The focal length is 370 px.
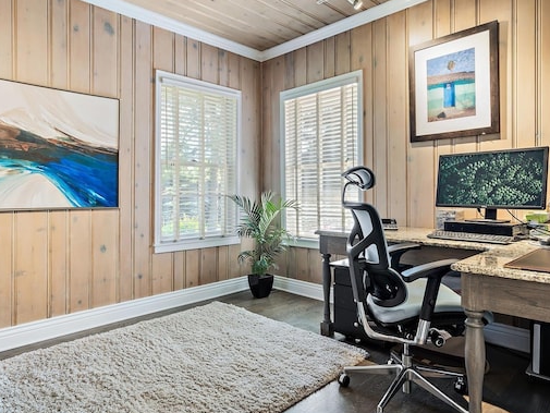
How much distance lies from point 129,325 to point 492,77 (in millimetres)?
3426

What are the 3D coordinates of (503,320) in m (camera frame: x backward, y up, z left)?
(-2.73, -0.81, -1.62)

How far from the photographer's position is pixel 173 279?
3698 millimetres

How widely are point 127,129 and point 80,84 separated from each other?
1.70ft

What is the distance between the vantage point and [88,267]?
10.3 feet

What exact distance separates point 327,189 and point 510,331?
75.5 inches

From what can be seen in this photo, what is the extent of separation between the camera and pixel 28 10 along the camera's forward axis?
2.74 m

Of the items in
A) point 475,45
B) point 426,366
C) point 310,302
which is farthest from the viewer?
point 310,302

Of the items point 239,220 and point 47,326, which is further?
point 239,220

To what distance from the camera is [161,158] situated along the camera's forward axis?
3570mm

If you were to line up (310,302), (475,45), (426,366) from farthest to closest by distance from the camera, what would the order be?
(310,302), (475,45), (426,366)

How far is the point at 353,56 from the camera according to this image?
141 inches

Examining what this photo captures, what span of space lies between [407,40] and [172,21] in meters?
2.19

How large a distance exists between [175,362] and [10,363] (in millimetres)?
1058

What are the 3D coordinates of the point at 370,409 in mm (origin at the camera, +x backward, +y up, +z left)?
(-1921, -1016, -479)

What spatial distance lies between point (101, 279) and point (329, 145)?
2464 mm

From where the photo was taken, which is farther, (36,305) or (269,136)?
(269,136)

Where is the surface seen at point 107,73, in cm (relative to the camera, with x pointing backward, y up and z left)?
(-320, 116, 146)

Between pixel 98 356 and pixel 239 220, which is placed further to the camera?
pixel 239 220

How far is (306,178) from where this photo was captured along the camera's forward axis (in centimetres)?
402

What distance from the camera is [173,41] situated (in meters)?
3.65

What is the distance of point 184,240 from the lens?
12.3 ft

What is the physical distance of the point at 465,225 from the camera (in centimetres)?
242
